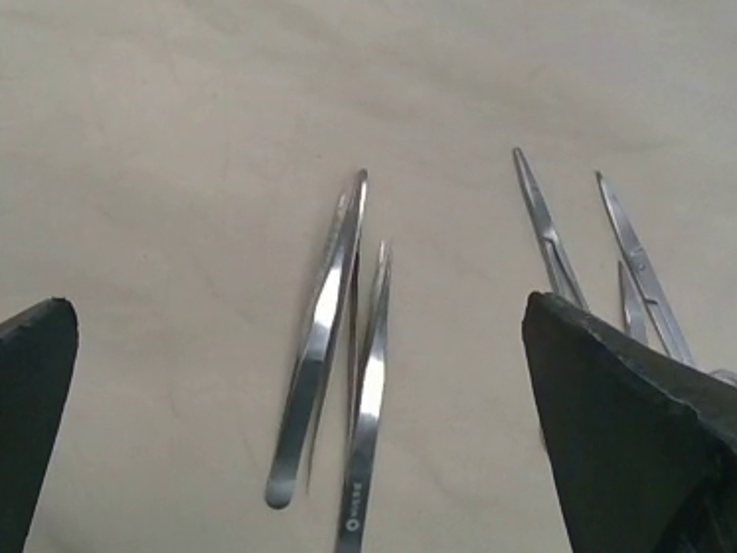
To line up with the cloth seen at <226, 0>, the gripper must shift left.
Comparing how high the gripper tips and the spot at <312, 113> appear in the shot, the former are lower.
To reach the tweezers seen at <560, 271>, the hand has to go right.
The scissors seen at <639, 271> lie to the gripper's right.
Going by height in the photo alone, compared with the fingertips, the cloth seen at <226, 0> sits higher.
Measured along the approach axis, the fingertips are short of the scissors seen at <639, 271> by 12.8 cm.
